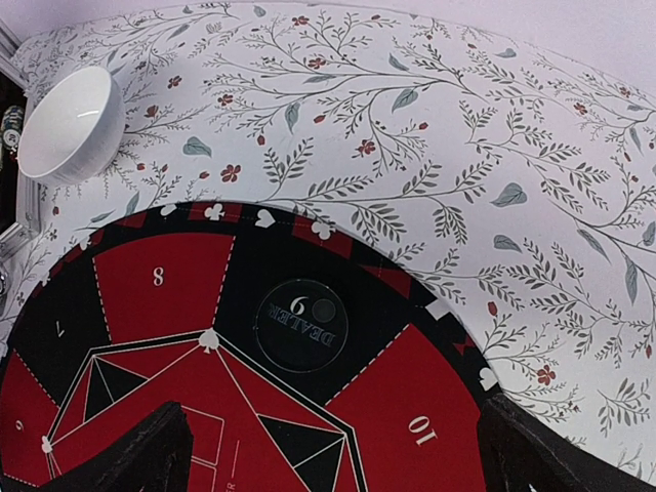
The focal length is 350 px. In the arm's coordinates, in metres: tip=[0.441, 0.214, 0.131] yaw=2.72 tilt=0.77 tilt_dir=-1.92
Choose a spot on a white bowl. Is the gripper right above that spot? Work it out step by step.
White bowl: pixel (72, 135)
Spot straight below the gripper: (347, 389)
Offset right in the image ≈ -0.255 m
Offset up in the image ≈ 0.210 m
Image right, in the arm's axes = (cos(yaw), sin(yaw)) = (cos(2.72), sin(2.72)) = (-0.912, 0.409)
Image up, in the arm's axes = (-sin(yaw), cos(yaw)) = (-0.409, -0.912)
Move = offset right × image right + offset up × image up = -0.255 × (-0.912, 0.409) + 0.210 × (-0.409, -0.912) = (0.147, -0.296) m
New position = tip + move = (0.441, 0.214) + (0.147, -0.296) = (0.588, -0.082) m
Distance to move = √(0.147² + (-0.296)²) = 0.330 m
Lined up (within 0.02 m)? 0.330 ≥ 0.02, so no
